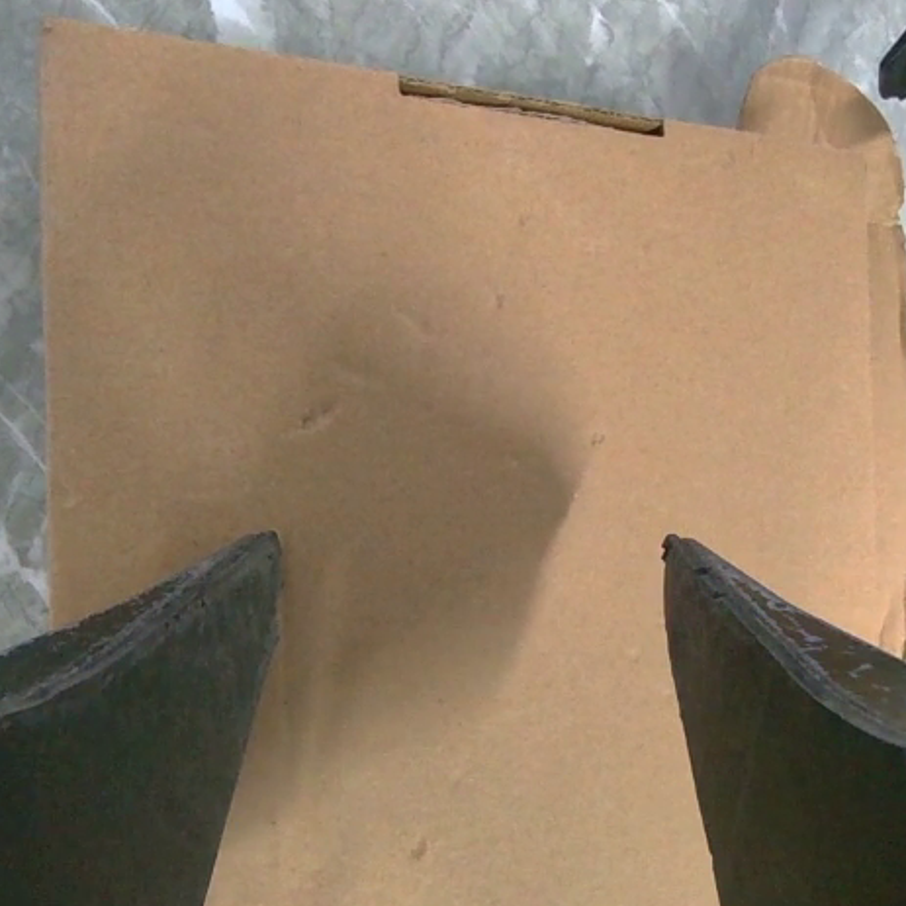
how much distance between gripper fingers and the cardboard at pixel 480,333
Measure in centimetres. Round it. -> 4
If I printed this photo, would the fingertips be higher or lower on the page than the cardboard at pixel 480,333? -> lower
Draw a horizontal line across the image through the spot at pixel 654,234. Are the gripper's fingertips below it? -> yes
